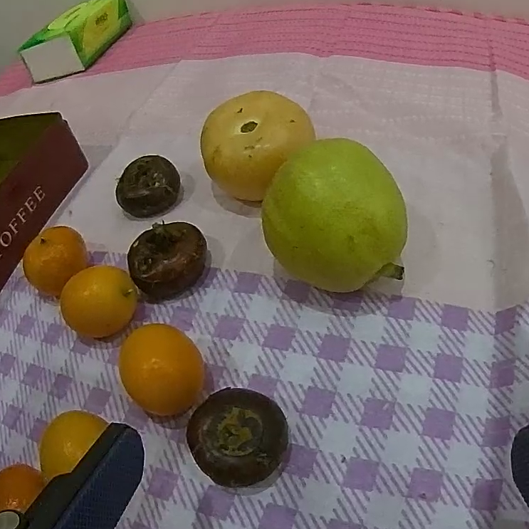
width of the green fruit at (335, 223)? In mm, please.
60 millimetres
Looking at the picture, what's the actual width of the dark brown fruit at (236, 435)? In mm, please.
38 millimetres
What's the straight distance from the green fruit at (335, 223) over to the dark brown fruit at (236, 435)? In mm, please.
88 millimetres
